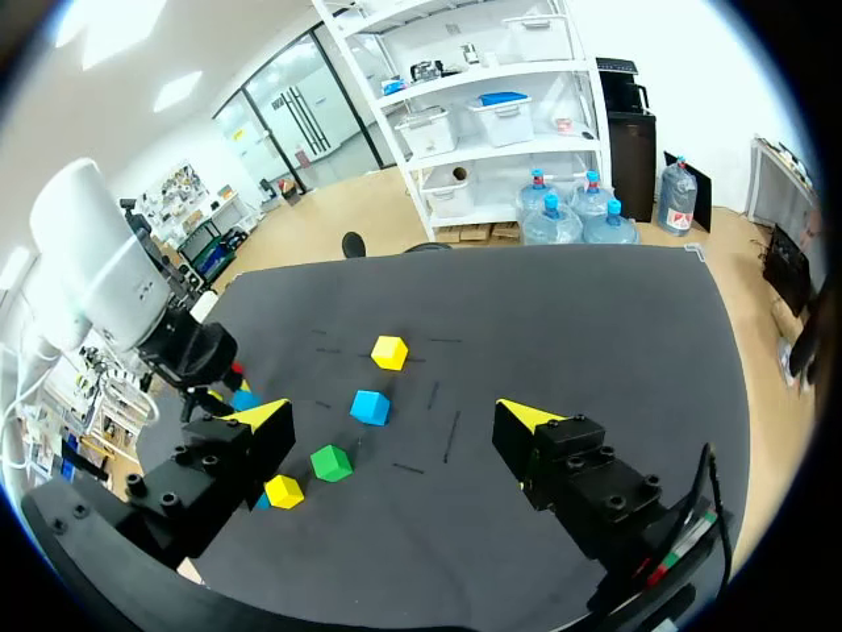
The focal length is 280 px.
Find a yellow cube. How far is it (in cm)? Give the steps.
Pixel: (390, 352)
Opposite edges: (383, 367), (396, 337)
Apparent size = √((396 − 383)² + (367 − 337)²) = 33 px
Actual size ≈ 4.1 cm
Depth = focal length × actual size / apparent size = 280 × 4.1 / 33 = 34.8 cm
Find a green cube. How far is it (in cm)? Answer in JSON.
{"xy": [332, 466], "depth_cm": 24.8}
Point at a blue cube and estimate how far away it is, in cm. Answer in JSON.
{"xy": [370, 408], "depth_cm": 28.2}
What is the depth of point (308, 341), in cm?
44.4
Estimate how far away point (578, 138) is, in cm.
98.9
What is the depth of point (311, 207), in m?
3.550
